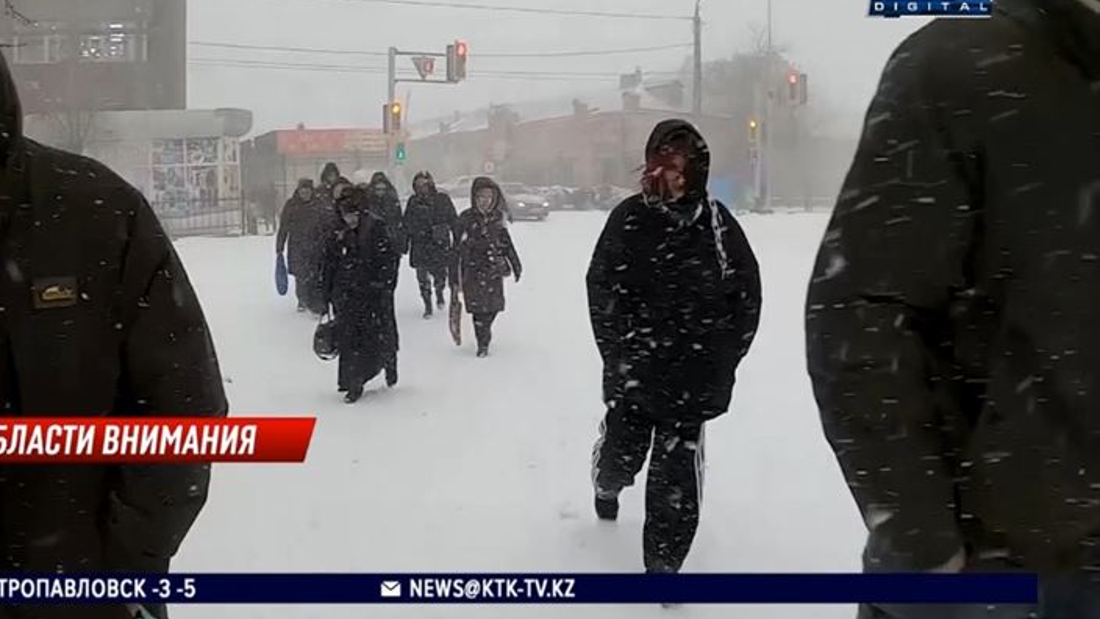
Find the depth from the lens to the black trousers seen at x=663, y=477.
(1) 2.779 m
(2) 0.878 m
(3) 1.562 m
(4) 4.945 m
4
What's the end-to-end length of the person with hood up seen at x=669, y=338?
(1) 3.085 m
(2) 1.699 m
2
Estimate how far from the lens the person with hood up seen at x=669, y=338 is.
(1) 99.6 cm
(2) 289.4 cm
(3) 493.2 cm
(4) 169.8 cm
3
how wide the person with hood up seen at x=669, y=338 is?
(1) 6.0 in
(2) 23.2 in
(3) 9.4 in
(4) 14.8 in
2
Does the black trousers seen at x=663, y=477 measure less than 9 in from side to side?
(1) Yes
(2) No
2
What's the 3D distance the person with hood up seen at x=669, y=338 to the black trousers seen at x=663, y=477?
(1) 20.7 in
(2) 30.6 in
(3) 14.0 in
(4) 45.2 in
1
